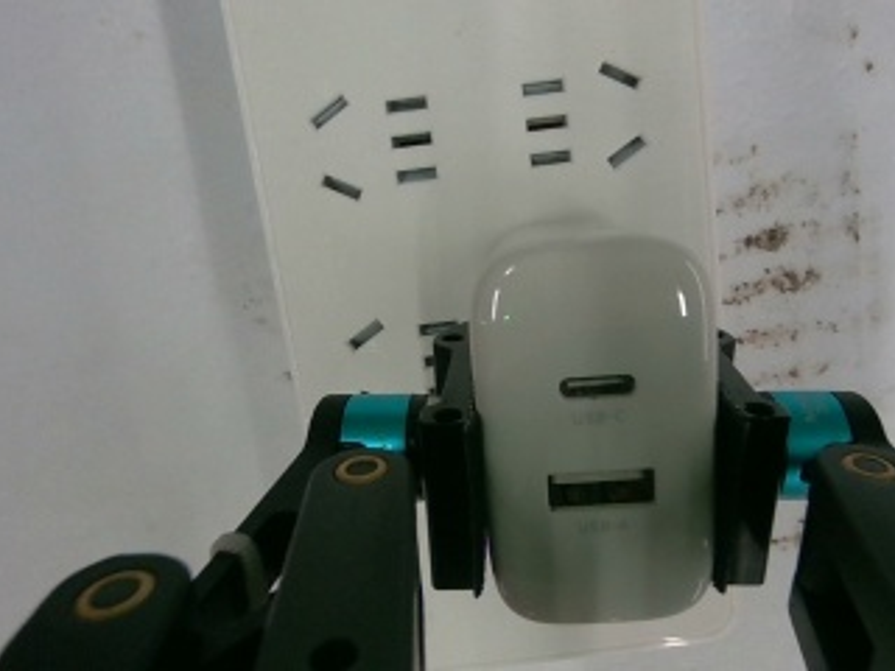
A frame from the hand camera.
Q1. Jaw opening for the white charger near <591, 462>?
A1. 1.2 inches, roughly.

